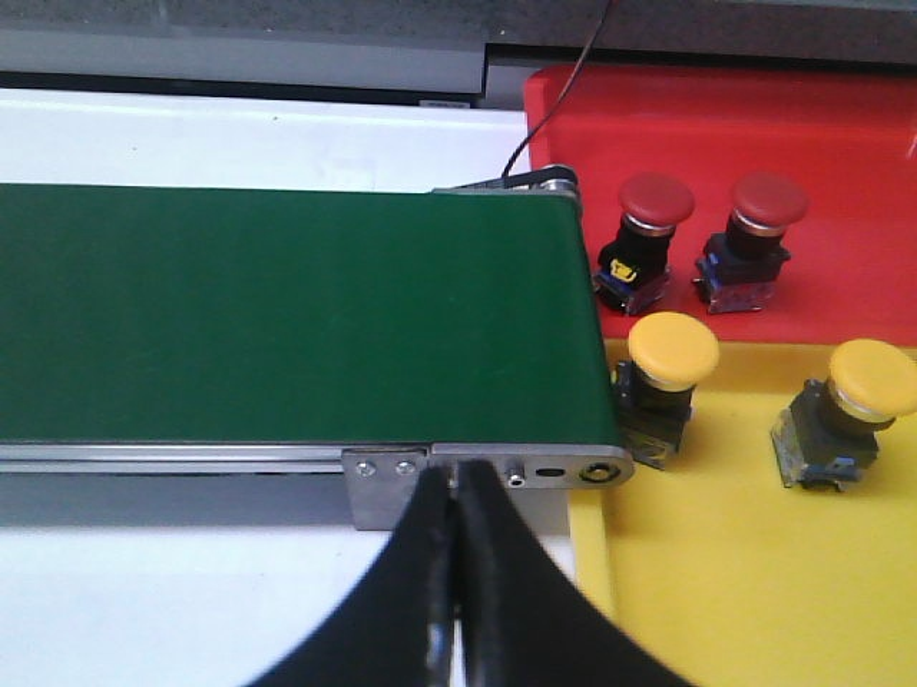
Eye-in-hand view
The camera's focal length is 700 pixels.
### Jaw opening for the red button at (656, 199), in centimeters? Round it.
Best guess: 4 centimeters.

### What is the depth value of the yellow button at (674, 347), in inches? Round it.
The yellow button at (674, 347) sits about 12 inches away.

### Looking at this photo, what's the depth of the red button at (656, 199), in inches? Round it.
14 inches or so.

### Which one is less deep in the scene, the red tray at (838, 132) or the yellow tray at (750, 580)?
Pretty sure it's the yellow tray.

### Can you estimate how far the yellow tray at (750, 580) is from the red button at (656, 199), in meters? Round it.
0.18 meters

